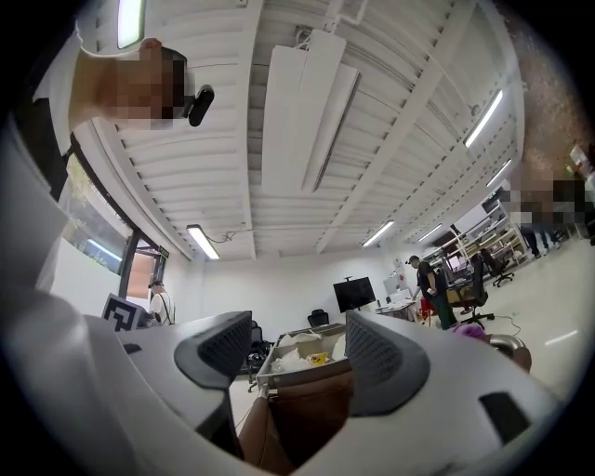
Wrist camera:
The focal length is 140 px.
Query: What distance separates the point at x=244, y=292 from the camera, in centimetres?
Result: Maybe 327 centimetres.
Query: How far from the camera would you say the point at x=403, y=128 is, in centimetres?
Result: Close to 128 centimetres.
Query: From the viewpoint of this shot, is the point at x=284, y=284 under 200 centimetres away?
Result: no
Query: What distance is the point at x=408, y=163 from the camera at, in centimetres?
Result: It's about 199 centimetres away.
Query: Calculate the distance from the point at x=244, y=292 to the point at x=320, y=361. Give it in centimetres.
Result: Looks like 334 centimetres.
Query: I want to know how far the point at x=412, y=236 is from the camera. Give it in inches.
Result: I'd estimate 183 inches.
